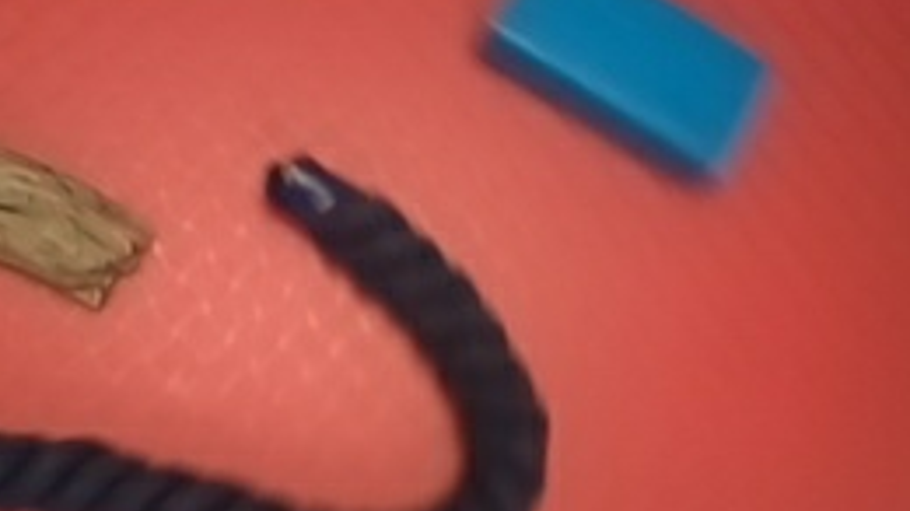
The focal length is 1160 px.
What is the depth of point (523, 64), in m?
0.259
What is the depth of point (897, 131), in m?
0.277
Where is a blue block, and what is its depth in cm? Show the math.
Pixel: (586, 36)
Edge pixels: (594, 121), (666, 1)
Apparent span = √((666 - 594)² + (121 - 1)²) = 140 px
True span ≈ 3.2 cm
Distance = focal length · true span / apparent span = 1160 · 3.2 / 140 = 26.5 cm
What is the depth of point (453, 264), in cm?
25.2
